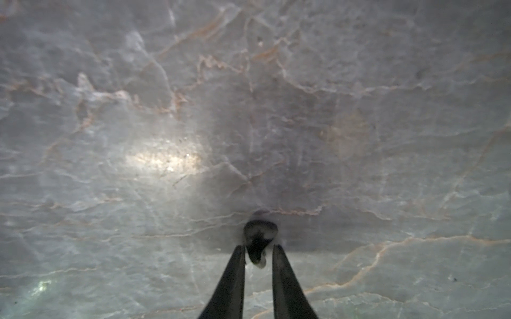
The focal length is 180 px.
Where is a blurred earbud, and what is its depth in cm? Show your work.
Position in the image: (260, 230)
Endpoints: (249, 258), (264, 220)
Size in pixels = √((264 - 249)² + (258 - 220)²) = 41 px
Actual size ≈ 2.1 cm
Depth = focal length · actual size / size in pixels = 180 · 2.1 / 41 = 9.2 cm
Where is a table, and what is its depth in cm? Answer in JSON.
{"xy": [138, 110], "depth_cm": 7.0}
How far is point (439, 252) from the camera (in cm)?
10.6
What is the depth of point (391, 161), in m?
0.082
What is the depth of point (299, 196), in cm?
8.8
